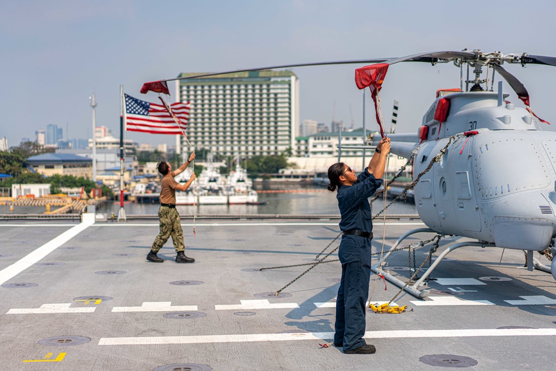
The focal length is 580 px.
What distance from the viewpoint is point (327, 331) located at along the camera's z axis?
759 cm

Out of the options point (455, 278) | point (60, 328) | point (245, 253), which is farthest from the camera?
point (245, 253)

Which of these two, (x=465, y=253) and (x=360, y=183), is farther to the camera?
(x=465, y=253)

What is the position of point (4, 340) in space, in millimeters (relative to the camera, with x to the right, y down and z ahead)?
(-3313, 1880, 6988)

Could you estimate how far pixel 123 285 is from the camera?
1055cm

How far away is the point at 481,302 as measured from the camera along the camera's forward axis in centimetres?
928

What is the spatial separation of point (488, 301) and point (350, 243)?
3836 millimetres

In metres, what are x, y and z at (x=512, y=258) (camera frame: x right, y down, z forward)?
(5.73, 1.78, 14.09)

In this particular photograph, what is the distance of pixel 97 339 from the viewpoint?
7152 millimetres

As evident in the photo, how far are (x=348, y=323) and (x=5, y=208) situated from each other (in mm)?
53829

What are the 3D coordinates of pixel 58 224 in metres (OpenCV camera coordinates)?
(-8.00, 1.42, 21.03)

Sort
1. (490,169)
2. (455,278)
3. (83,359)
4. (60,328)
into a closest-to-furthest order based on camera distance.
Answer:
(83,359) < (60,328) < (490,169) < (455,278)

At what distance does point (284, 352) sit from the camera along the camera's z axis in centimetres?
664

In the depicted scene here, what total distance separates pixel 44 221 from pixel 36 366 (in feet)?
57.9

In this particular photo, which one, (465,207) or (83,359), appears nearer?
(83,359)

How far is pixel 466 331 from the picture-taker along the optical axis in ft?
24.8

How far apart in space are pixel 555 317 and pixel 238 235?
11.5 metres

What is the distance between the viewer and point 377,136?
1747cm

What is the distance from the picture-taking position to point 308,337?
23.9ft

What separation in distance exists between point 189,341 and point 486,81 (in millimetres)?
8286

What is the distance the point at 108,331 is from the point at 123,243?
9070mm

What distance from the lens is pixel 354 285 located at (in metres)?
6.75

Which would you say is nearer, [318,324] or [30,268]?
[318,324]
